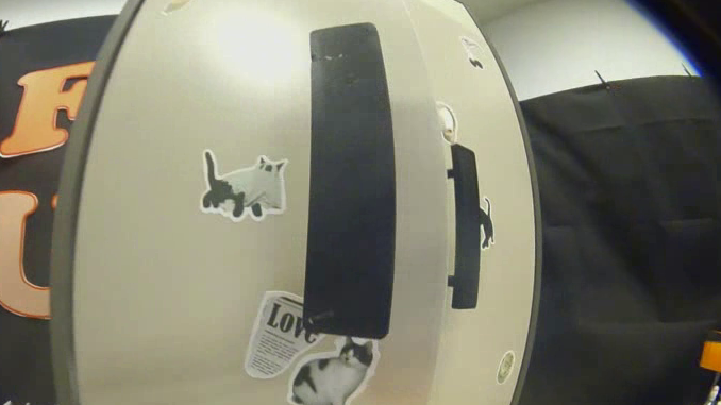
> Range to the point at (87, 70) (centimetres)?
60.0
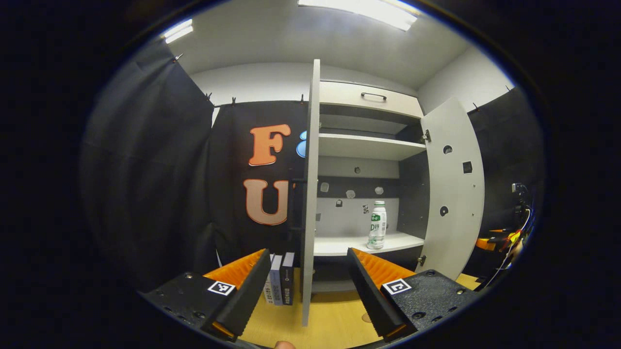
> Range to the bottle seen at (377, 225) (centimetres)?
48.5
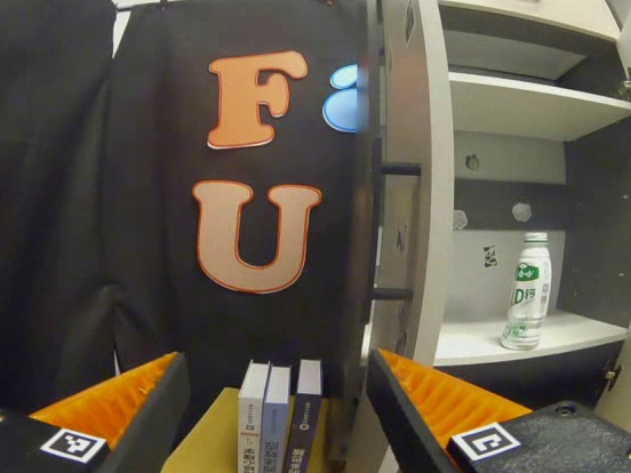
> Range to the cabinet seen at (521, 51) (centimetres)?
61.3
